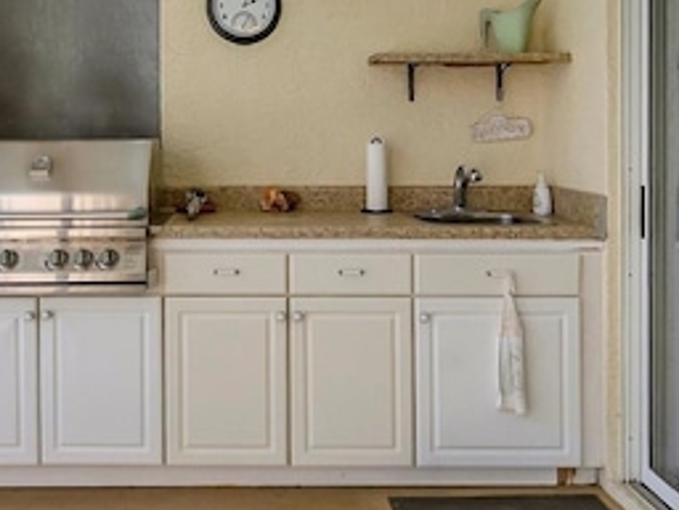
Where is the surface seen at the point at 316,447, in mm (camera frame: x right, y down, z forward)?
(-97, 655, 2864)

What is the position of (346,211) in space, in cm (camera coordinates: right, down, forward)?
(1, -19, 329)

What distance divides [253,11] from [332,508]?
6.28ft

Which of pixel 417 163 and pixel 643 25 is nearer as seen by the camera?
pixel 643 25

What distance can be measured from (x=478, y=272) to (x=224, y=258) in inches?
35.0

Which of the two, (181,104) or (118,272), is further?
(181,104)

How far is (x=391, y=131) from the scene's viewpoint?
3.31m

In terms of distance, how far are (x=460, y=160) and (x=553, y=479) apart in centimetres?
125

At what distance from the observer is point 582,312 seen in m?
2.90

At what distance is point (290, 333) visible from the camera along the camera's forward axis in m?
2.80

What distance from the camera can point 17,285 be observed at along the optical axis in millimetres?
2620

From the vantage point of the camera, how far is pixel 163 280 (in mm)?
2728

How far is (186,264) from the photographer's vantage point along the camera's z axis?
2.73m

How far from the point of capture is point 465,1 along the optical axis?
3.26 m

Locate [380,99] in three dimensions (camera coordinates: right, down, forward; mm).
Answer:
(164, -664, 3283)

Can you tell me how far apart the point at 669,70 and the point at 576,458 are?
1.36 meters

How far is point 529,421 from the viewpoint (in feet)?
9.62

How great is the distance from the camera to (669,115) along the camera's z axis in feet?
8.51

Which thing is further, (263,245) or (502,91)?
(502,91)

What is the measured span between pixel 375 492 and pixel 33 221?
5.02 feet

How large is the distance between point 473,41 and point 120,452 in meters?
2.13
